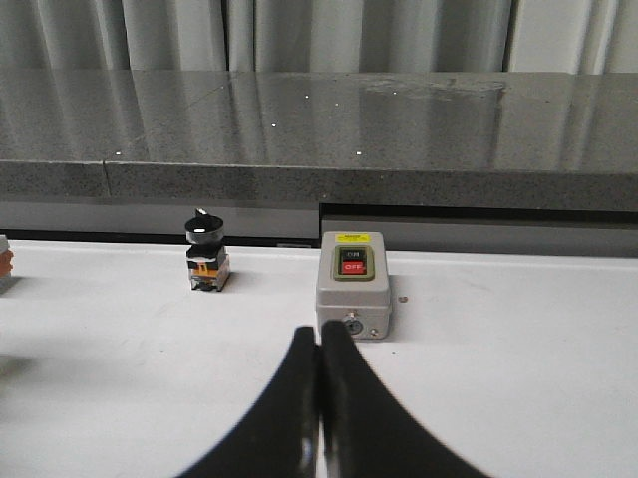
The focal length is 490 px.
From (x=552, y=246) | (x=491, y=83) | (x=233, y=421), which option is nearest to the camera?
(x=233, y=421)

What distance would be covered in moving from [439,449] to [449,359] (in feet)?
1.083

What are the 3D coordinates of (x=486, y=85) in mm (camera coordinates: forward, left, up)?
(891, -309, 257)

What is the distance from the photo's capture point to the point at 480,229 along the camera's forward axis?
51.4 centimetres

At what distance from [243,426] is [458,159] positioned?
1.560 ft

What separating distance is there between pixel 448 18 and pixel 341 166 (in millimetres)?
654

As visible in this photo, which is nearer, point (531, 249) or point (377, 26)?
point (531, 249)

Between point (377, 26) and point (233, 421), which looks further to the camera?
point (377, 26)

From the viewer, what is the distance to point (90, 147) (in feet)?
1.811

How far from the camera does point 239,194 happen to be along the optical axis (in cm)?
50.9

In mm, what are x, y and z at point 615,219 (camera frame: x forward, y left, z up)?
(499, -302, 8)

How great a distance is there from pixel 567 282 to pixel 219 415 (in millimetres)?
344

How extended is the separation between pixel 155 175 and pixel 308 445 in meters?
0.474

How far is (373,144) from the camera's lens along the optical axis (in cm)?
56.2

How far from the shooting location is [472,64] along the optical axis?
1031 mm

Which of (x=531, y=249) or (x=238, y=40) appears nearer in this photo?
(x=531, y=249)

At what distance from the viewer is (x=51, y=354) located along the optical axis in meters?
0.388

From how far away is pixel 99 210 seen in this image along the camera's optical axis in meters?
0.548

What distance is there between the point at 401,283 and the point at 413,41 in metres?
0.721

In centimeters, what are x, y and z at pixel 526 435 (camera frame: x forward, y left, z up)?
(31.3, -13.3, -13.2)

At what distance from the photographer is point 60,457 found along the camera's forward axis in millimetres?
303

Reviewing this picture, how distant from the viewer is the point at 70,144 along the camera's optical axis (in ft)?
1.837

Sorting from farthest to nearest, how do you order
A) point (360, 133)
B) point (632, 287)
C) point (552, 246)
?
1. point (360, 133)
2. point (552, 246)
3. point (632, 287)
